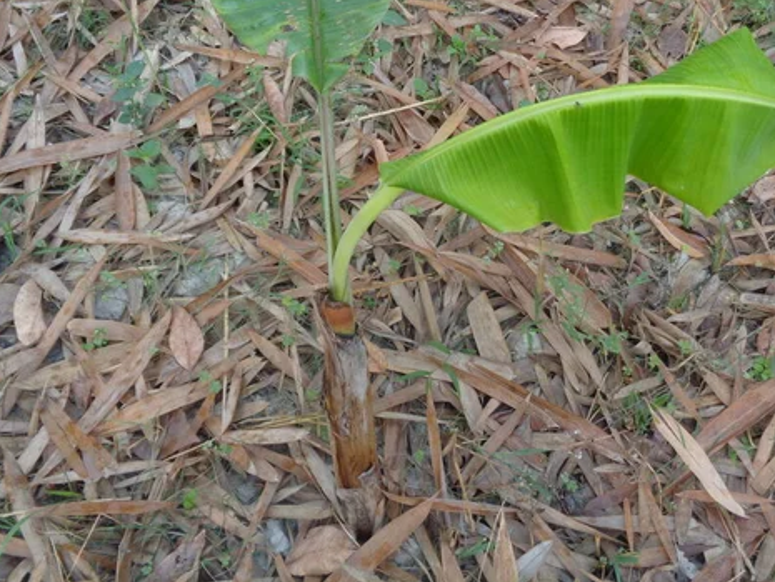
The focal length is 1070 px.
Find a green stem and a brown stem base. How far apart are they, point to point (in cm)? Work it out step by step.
Green stem: at (329, 175), depth ≈ 92.1 cm
Brown stem base: at (349, 397), depth ≈ 96.1 cm
Gap in the image plane ≈ 19.8 cm
Depth gap = 96.1 − 92.1 = 4.0 cm
Total distance = √(gap in the image plane² + depth gap²) = √(19.8² + 4.0²) = 20.2 cm
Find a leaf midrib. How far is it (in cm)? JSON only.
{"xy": [600, 97], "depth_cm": 87.2}
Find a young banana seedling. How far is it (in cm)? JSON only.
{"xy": [492, 157], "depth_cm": 88.9}
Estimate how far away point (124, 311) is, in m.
1.234
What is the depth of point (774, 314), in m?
1.272
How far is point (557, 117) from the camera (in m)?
0.874
